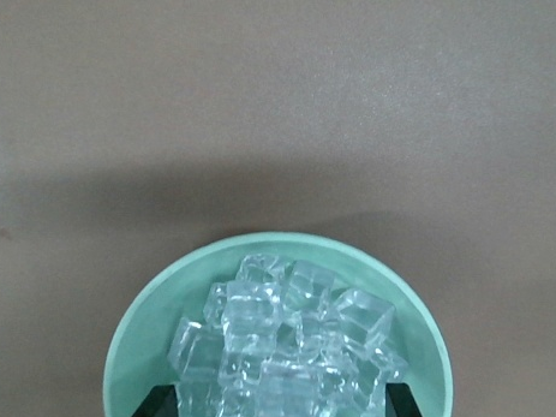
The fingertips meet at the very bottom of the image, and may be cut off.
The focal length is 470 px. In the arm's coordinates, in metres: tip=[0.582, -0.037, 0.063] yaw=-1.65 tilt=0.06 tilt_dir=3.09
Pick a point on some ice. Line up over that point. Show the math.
Ice: pixel (285, 373)
Going straight down, the gripper lands at: (285, 350)
Gap right in the image ≈ 0.000 m
Gap up in the image ≈ -0.010 m
Image right, in the arm's axes = (cos(yaw), sin(yaw)) = (cos(-1.65), sin(-1.65)) = (-0.079, -0.997)
Image up, in the arm's axes = (-sin(yaw), cos(yaw)) = (0.997, -0.079)
Move = gap right * image right + gap up * image up = 0.000 * (-0.079, -0.997) + (-0.010) * (0.997, -0.079) = (-0.010, 0.001) m
Target = tip + move = (0.582, -0.037) + (-0.010, 0.001) = (0.572, -0.036) m
Length of the move = sqrt((-0.010)^2 + 0.001^2) = 0.010 m
Lined up before the move (within 0.02 m)? 0.010 < 0.02, so yes
